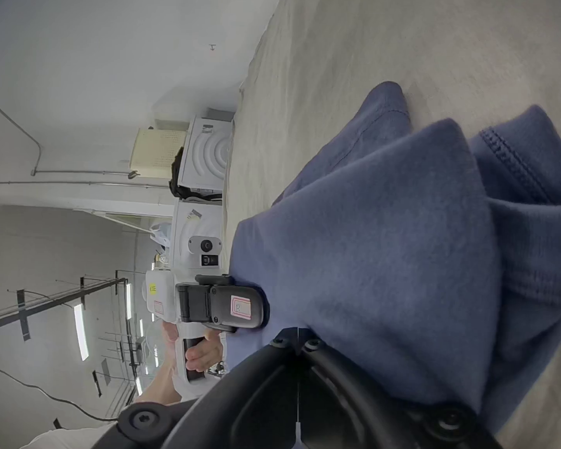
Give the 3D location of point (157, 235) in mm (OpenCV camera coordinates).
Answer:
(-934, 75, 1525)

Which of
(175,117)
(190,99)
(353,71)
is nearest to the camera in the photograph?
(353,71)

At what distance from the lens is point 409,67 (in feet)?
0.23

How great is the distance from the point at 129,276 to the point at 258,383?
21.973 ft

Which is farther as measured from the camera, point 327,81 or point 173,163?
point 173,163

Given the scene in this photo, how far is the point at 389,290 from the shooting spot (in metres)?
0.07

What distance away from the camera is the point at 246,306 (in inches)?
6.76

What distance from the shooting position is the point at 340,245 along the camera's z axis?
9.4 centimetres

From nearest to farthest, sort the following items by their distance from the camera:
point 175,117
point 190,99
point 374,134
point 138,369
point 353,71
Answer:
point 374,134, point 353,71, point 190,99, point 175,117, point 138,369

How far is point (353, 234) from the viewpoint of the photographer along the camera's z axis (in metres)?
0.09

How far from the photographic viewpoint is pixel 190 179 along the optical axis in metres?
1.40

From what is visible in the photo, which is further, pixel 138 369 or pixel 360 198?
pixel 138 369

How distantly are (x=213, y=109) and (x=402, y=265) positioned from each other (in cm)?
186.4

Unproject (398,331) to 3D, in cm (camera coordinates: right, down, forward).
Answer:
(4.2, 3.8, 6.6)

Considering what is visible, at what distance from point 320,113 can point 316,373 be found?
6.44 inches

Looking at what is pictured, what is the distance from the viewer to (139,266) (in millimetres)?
5269

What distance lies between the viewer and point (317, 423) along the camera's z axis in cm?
6.3

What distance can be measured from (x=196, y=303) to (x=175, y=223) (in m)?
1.30

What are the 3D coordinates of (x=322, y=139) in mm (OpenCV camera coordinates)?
(29, -60, 148)

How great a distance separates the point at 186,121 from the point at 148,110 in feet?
1.18

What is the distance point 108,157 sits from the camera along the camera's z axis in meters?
1.98

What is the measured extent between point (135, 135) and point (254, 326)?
96.75 inches

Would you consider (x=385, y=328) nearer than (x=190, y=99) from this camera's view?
Yes
